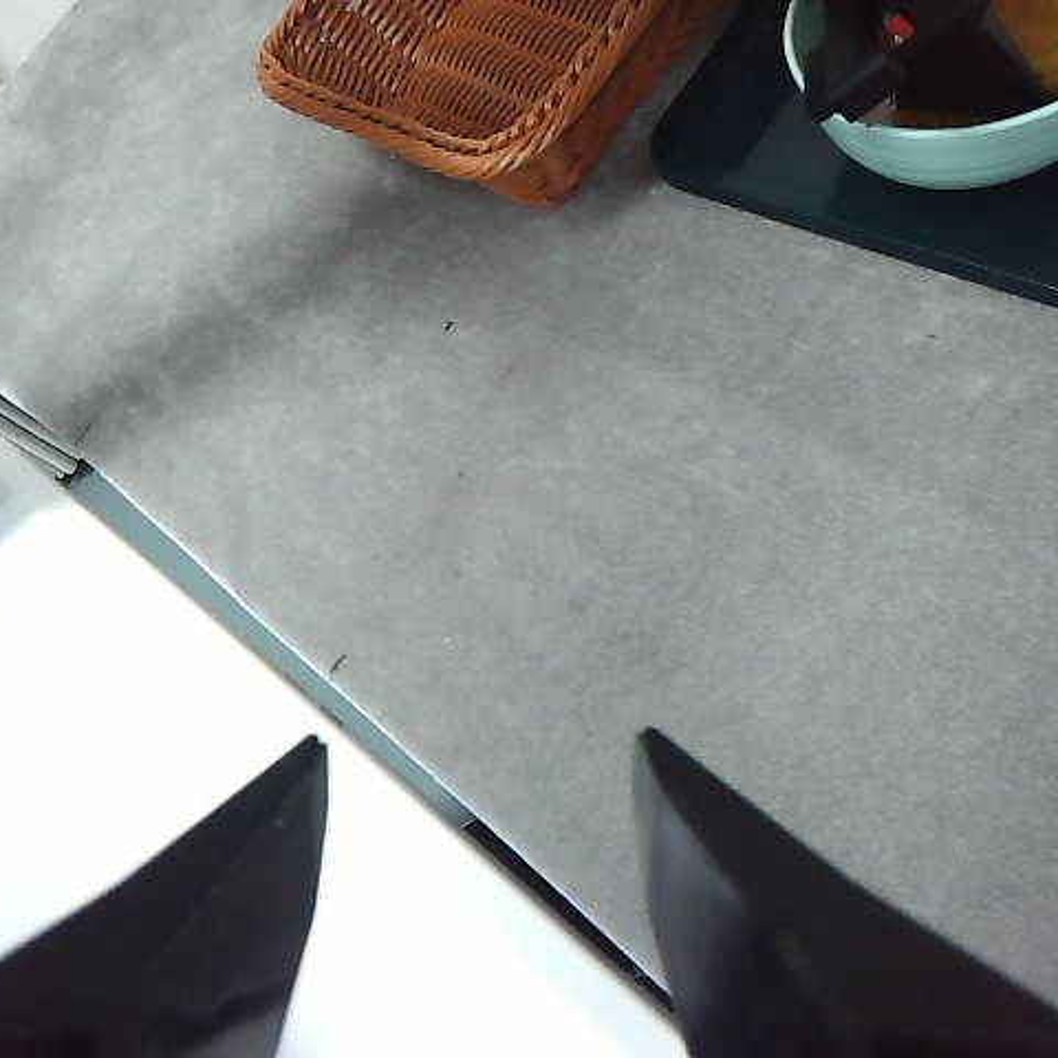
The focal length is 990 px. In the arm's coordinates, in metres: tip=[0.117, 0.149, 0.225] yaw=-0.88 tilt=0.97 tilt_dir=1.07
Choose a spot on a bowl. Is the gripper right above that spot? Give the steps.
Bowl: pixel (979, 155)
Spot straight below the gripper: (811, 944)
Gap right in the picture: about 0.092 m
Gap up in the picture: about 0.218 m
Picture right, in the arm's axes = (cos(yaw), sin(yaw)) = (cos(-0.88), sin(-0.88)) = (0.637, -0.771)
Picture up, in the arm's axes = (-sin(yaw), cos(yaw)) = (0.771, 0.637)
Move = gap right * picture right + gap up * picture up = 0.092 * (0.637, -0.771) + 0.218 * (0.771, 0.637) = (0.227, 0.068) m
Target = tip + move = (0.117, 0.149) + (0.227, 0.068) = (0.344, 0.217) m
Length of the move = sqrt(0.227^2 + 0.068^2) = 0.237 m
Lined up (within 0.02 m)? 0.237 >= 0.02, so no
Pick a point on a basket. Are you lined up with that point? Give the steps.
Basket: pixel (499, 93)
Spot straight below the gripper: (811, 944)
Gap right in the picture: about -0.085 m
Gap up in the picture: about 0.375 m
Picture right, in the arm's axes = (cos(yaw), sin(yaw)) = (cos(-0.88), sin(-0.88)) = (0.637, -0.771)
Picture up, in the arm's axes = (-sin(yaw), cos(yaw)) = (0.771, 0.637)
Move = gap right * picture right + gap up * picture up = -0.085 * (0.637, -0.771) + 0.375 * (0.771, 0.637) = (0.235, 0.304) m
Target = tip + move = (0.117, 0.149) + (0.235, 0.304) = (0.352, 0.453) m
Length of the move = sqrt(0.235^2 + 0.304^2) = 0.384 m
Lined up (within 0.02 m)? 0.384 >= 0.02, so no
